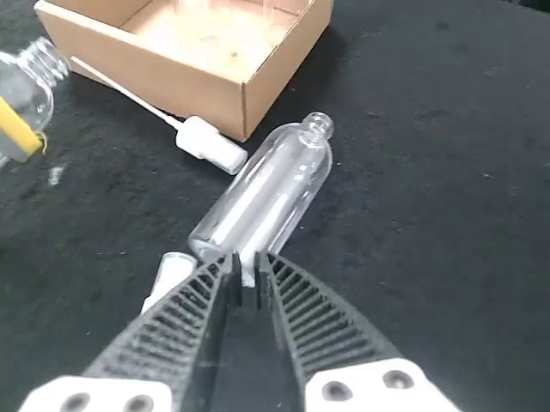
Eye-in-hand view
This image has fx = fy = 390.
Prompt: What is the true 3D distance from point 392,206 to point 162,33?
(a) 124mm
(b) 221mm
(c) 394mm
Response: (b) 221mm

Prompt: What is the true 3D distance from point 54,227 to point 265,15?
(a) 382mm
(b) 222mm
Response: (b) 222mm

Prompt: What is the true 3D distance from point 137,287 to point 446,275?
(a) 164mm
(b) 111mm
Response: (a) 164mm

